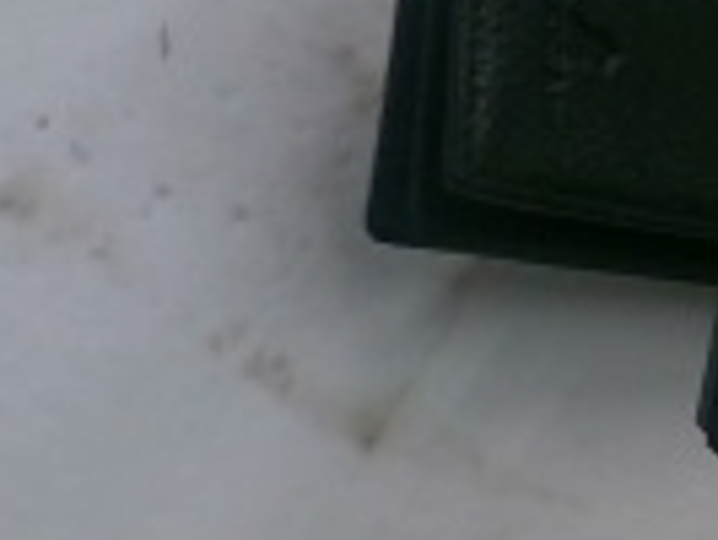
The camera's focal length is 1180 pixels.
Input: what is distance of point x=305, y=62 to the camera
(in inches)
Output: 9.3 in.
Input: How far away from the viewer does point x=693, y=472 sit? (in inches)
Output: 8.0 in.
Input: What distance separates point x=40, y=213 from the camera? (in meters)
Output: 0.194 m.
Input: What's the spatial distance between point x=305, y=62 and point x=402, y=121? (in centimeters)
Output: 6.2 cm.
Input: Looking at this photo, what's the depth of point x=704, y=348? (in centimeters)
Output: 22.1 cm.
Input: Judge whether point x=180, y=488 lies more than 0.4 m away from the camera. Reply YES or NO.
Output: NO.
